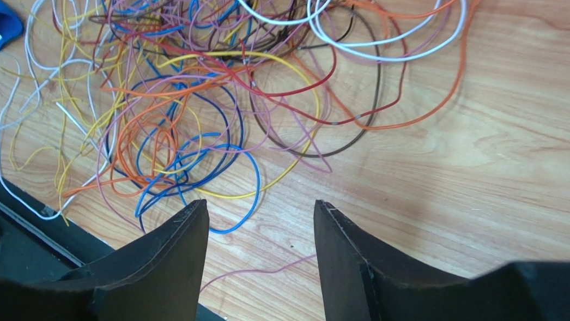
Query: how far away is the point at [111, 183] from the camera in this shot
Result: 30.8 cm
Query: how far away is the point at [2, 184] from the camera in this shot
Result: 37.0 cm
Query: how far away is the point at [211, 302] from the camera in this shot
Result: 26.1 cm
